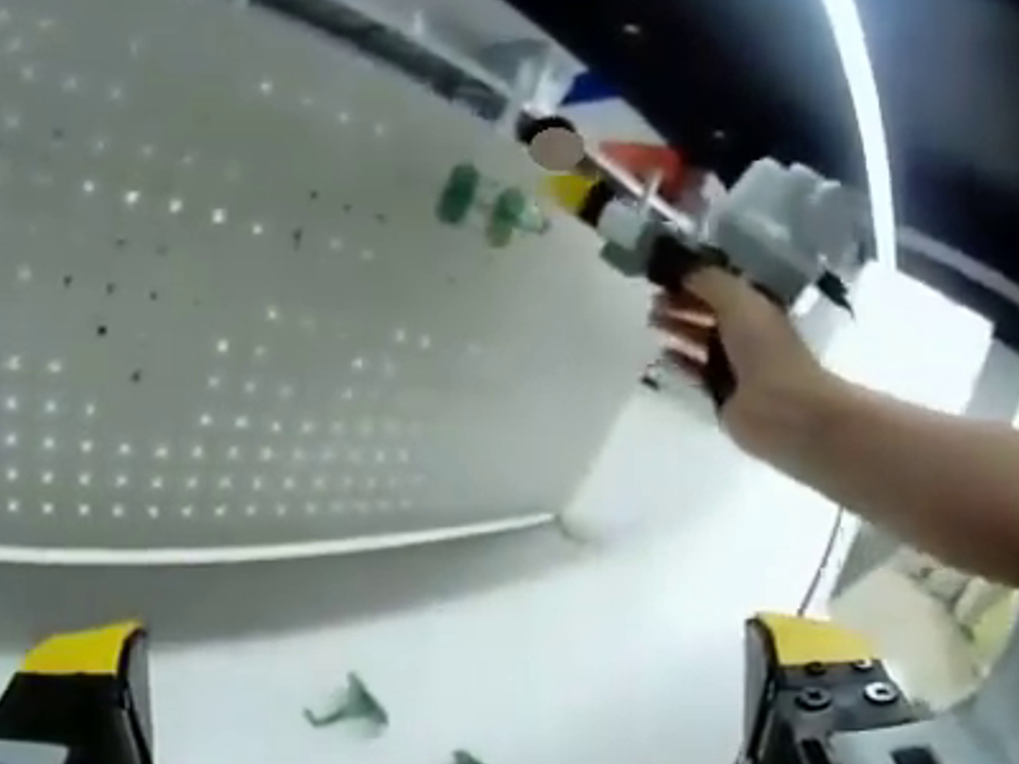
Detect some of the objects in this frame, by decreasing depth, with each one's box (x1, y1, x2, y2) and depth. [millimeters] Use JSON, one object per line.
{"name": "green plastic hook", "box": [487, 188, 550, 247], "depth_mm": 397}
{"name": "green plastic hook", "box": [303, 672, 387, 728], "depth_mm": 308}

